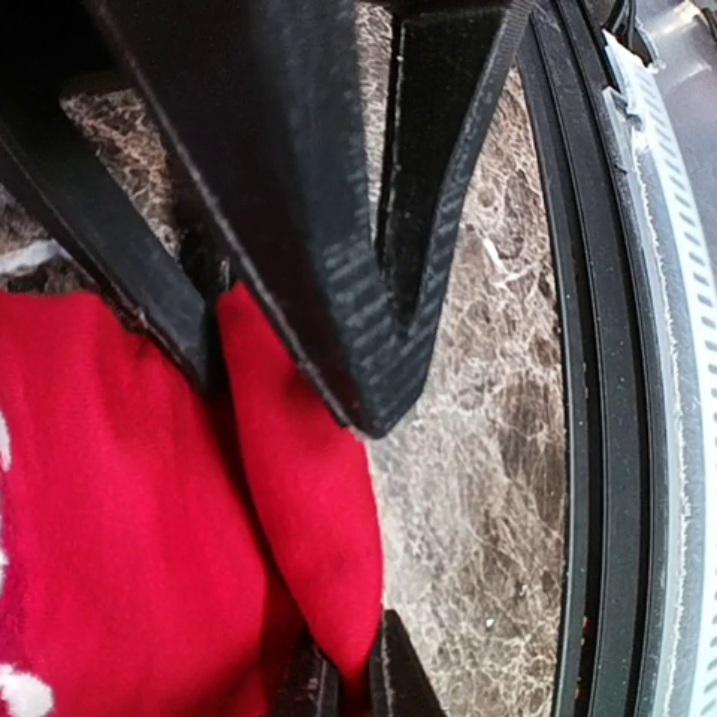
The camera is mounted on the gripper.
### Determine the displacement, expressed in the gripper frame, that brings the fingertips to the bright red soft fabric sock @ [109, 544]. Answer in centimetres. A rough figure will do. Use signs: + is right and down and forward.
-4, -3, 0

